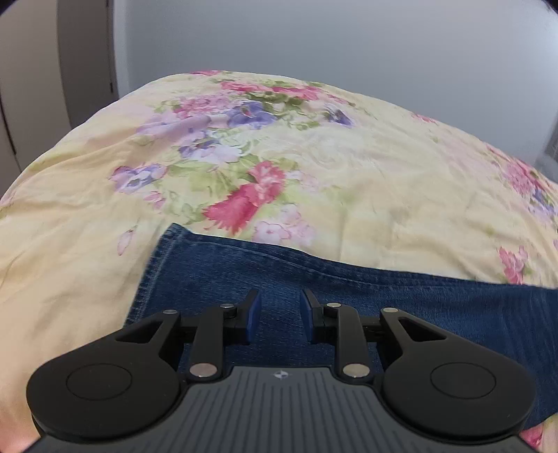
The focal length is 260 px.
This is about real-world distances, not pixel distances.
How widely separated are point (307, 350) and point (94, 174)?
309mm

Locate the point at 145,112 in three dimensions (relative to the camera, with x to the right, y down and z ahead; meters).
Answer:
(-0.235, -0.212, 0.376)

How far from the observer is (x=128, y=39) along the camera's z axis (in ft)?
5.201

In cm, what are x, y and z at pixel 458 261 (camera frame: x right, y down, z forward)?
(20.7, 3.3, 25.0)

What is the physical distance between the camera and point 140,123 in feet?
1.131

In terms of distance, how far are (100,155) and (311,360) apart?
1.117 feet

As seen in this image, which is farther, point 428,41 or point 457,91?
point 457,91

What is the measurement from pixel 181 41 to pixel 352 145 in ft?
6.705

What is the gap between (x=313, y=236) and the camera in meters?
0.230

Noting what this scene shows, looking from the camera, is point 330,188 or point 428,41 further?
point 428,41

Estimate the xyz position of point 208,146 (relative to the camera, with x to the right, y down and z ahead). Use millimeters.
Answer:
(-99, -121, 338)

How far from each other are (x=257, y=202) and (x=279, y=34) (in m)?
1.744

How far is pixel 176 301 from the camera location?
0.565ft

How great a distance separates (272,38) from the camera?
4.678 ft

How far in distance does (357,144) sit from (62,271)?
429 millimetres

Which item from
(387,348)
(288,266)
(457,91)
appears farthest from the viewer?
(457,91)

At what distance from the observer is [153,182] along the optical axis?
269 mm

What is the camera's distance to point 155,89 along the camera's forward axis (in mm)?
468

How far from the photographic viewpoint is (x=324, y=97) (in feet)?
1.882

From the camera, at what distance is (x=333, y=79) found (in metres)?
1.530

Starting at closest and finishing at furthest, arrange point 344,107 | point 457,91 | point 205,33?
point 344,107
point 457,91
point 205,33

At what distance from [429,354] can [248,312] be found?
0.071m
